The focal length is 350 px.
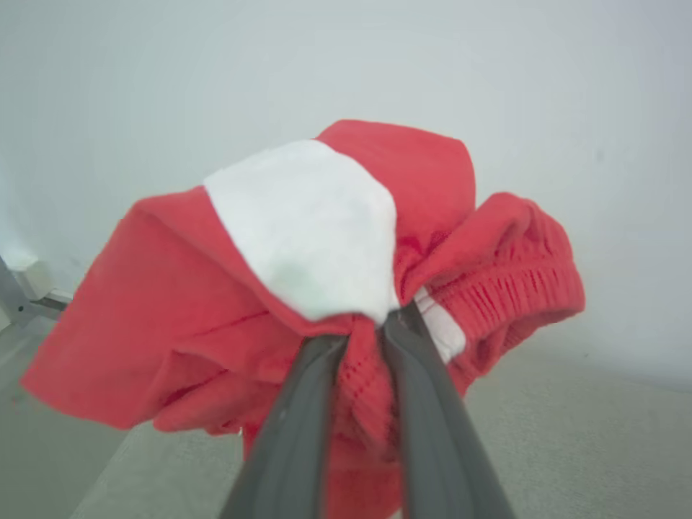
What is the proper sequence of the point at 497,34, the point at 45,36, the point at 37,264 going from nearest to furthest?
1. the point at 497,34
2. the point at 45,36
3. the point at 37,264

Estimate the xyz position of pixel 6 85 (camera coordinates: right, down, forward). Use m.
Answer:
(-0.487, -0.251, 0.505)

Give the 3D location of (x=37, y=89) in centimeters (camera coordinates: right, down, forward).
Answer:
(-43.6, -24.0, 50.1)

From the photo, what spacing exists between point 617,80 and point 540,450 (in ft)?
1.34

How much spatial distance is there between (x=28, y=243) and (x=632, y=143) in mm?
1000

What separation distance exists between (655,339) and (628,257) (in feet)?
0.60

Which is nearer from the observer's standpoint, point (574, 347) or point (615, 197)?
point (615, 197)

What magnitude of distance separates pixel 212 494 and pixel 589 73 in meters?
0.57

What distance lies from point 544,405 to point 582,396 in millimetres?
64

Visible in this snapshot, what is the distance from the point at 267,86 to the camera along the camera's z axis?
44.6cm

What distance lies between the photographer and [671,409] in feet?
1.38

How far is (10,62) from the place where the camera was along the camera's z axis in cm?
48.5

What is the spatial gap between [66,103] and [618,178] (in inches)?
29.51

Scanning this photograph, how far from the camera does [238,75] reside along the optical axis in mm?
444

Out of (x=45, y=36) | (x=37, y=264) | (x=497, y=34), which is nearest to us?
(x=497, y=34)

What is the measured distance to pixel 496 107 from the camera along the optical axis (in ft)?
1.34

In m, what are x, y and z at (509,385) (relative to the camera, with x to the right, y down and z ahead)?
(0.206, 0.159, 0.425)

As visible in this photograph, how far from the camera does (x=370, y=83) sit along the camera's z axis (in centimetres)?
42.2

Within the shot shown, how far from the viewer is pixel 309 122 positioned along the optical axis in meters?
0.46

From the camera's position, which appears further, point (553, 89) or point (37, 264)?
point (37, 264)

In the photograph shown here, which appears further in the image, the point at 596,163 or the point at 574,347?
the point at 574,347

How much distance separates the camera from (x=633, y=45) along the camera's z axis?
1.138 feet

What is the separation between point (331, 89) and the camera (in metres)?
0.43
